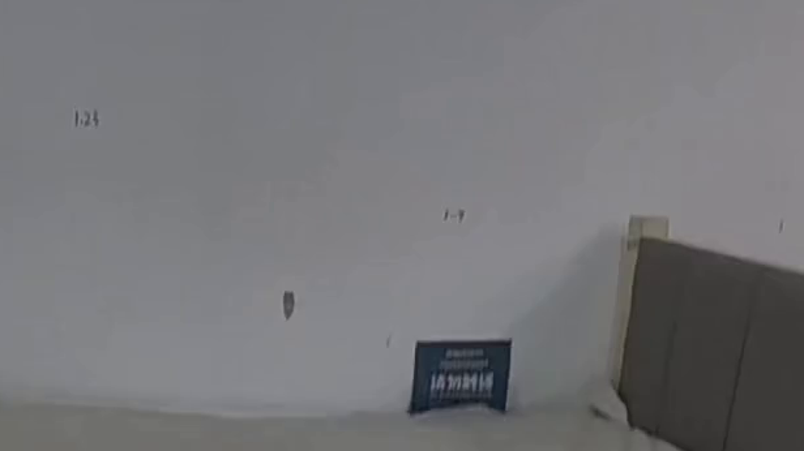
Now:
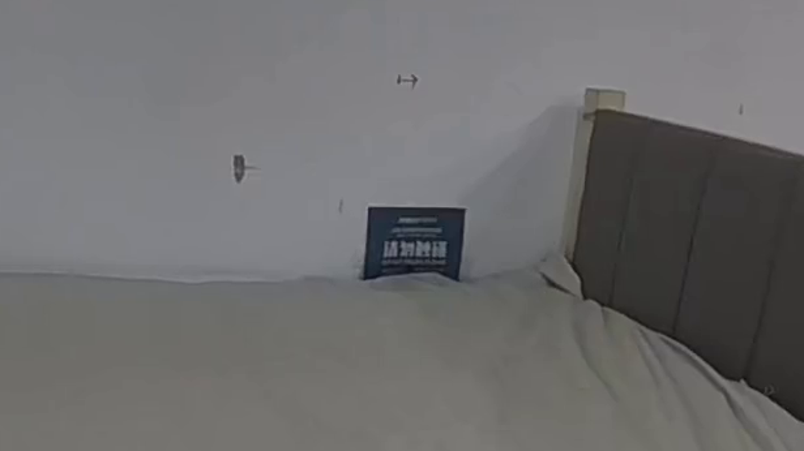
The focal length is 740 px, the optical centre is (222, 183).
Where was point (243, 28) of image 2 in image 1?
[293, 164]
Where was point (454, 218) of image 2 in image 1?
[501, 350]
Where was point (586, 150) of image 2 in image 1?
[631, 279]
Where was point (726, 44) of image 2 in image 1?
[765, 162]
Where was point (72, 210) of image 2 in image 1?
[121, 342]
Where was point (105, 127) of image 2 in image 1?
[155, 261]
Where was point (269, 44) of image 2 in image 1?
[318, 181]
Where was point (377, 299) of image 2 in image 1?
[429, 437]
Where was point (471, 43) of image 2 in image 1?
[517, 175]
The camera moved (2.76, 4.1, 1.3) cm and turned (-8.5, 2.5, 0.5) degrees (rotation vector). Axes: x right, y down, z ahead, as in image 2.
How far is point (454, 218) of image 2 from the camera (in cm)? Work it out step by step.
Same point in image 1: (501, 350)
Lens distortion: too large to triangulate
Depth by eye ≈ 124.1 cm
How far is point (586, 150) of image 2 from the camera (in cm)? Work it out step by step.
Same point in image 1: (631, 279)
Lens distortion: too large to triangulate
Depth by eye ≈ 114.6 cm
